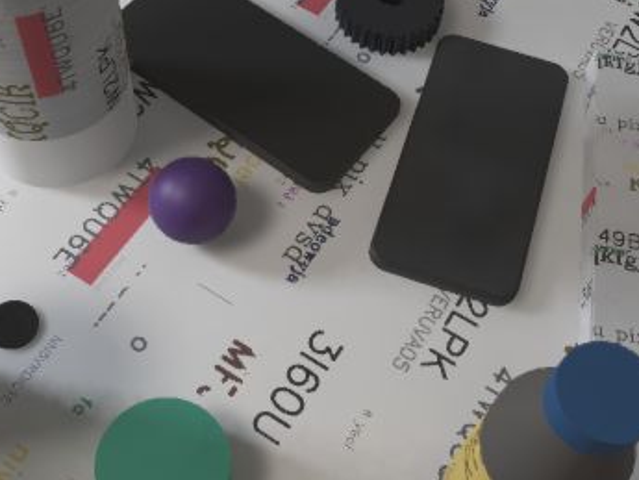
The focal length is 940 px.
which farther the coin at (12,325) vs the gear at (389,6) ... The gear.
nearer item, pixel (389,117) vs pixel (202,178) ... Pixel (202,178).
real distance the phone at (471,171) to the coin at (12,325) ... 224 mm.
pixel (380,267) z-depth ... 435 mm.
extra depth of the phone at (471,171) over pixel (32,4) ... 119 mm.
pixel (275,152) depth ... 454 mm.
pixel (191,384) compared to pixel (171,102), nearer ... Pixel (191,384).
